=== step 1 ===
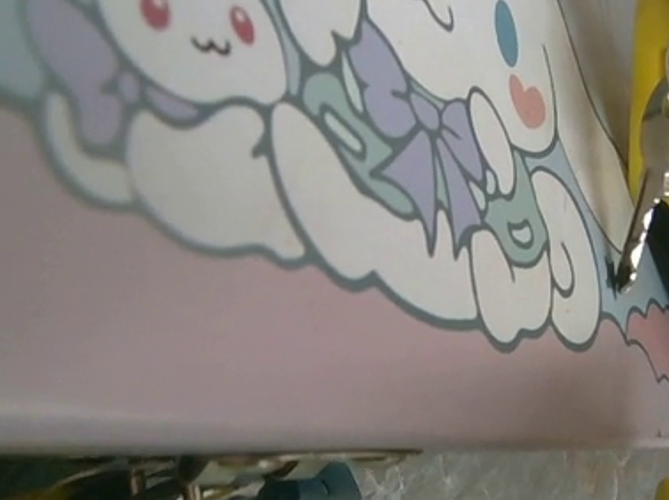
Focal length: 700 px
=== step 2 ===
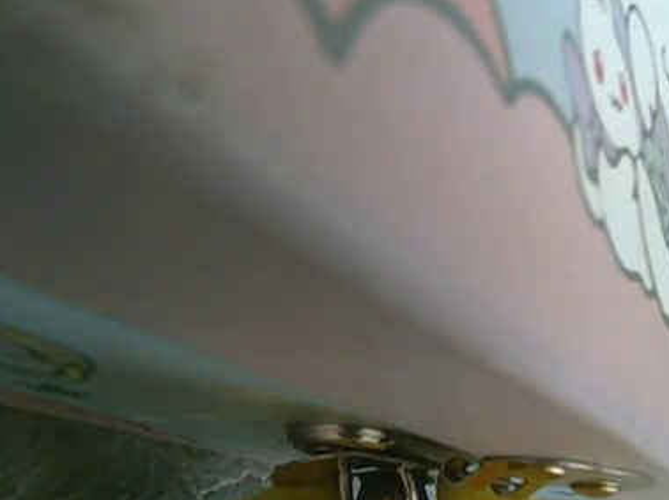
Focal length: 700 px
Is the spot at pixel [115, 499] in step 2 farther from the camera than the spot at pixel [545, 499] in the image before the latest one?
No
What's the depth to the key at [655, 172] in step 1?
92 millimeters
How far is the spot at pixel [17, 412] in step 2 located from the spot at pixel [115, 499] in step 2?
19 millimeters
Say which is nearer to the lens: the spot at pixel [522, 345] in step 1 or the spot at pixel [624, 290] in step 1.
The spot at pixel [522, 345] in step 1
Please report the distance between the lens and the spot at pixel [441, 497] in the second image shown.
82 millimeters
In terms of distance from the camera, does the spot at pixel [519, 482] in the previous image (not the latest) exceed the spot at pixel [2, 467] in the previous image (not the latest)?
Yes
